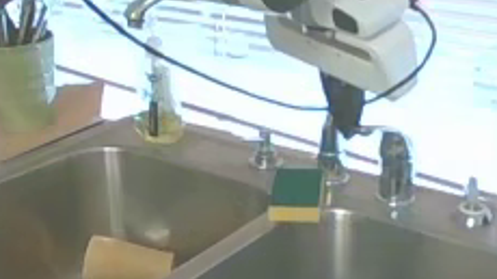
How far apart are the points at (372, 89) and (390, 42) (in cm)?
6.1
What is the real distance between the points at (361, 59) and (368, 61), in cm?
0.9
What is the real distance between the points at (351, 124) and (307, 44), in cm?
10.5
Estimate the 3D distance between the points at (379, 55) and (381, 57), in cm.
0.3
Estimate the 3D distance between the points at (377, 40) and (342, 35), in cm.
3.7
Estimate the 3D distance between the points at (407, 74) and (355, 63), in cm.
5.5
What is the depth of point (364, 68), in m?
0.841
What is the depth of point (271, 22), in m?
0.931
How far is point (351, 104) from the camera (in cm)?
92.1
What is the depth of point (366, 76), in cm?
84.7
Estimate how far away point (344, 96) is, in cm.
91.4
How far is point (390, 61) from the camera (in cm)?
80.9
